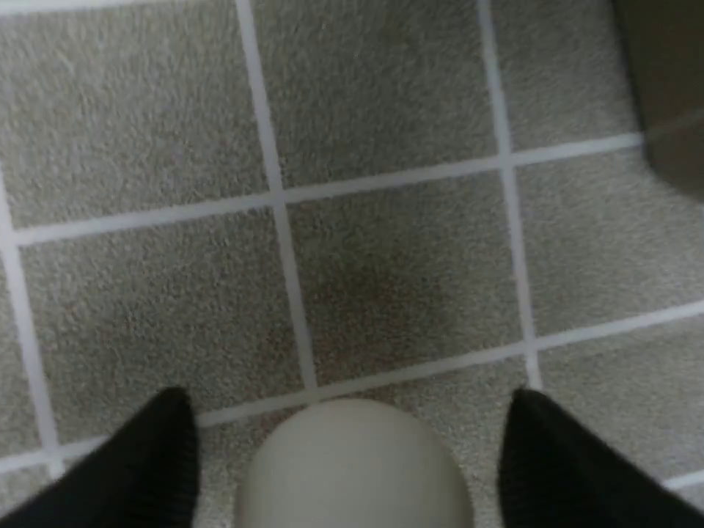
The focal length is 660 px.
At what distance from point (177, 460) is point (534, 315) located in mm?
82

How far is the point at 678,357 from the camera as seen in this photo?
0.15 m

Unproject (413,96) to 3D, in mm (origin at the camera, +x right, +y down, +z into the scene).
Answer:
(12, -34, 135)

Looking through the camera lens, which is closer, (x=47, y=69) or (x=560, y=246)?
(x=47, y=69)

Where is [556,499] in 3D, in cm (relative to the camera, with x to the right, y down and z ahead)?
(2.9, 3.3, 9.4)

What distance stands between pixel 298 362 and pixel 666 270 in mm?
86

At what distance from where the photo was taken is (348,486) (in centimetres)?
10.0

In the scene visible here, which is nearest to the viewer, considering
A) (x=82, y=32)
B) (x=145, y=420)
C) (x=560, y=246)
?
(x=145, y=420)

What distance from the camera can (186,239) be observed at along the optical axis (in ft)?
0.41

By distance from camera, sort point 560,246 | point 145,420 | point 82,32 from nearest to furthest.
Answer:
point 145,420 < point 82,32 < point 560,246

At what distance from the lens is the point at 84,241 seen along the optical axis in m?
0.12

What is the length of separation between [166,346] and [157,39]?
2.26 inches

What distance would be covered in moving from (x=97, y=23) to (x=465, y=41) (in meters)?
0.07

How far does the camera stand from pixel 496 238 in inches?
5.58

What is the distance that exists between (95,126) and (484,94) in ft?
0.25

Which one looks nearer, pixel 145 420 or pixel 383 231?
pixel 145 420

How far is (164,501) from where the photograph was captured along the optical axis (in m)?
0.10

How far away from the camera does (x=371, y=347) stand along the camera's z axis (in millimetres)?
136

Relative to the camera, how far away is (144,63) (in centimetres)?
12.3

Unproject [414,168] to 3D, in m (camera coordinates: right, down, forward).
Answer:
(0.013, -0.020, 0.136)

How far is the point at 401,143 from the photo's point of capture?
0.444 feet
